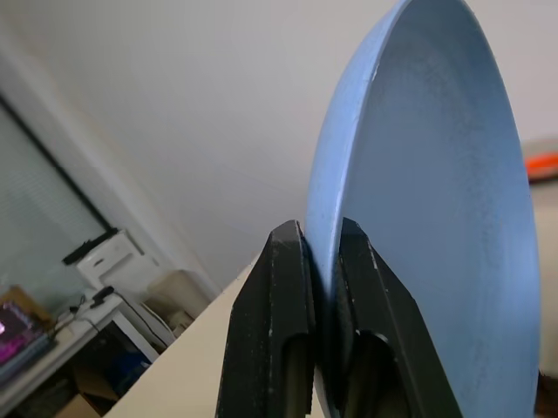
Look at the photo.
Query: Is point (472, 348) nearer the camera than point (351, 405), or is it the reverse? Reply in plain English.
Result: point (351, 405)
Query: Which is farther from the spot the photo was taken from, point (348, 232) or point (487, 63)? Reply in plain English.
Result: Point (487, 63) is deeper.
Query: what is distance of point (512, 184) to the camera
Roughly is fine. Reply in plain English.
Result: Somewhere near 0.19m.
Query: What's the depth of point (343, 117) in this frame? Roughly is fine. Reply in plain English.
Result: Looks like 0.08m.
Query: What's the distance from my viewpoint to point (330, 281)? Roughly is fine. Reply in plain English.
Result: 0.07m.
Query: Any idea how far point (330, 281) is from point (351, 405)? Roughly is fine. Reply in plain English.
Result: About 0.02m apart.
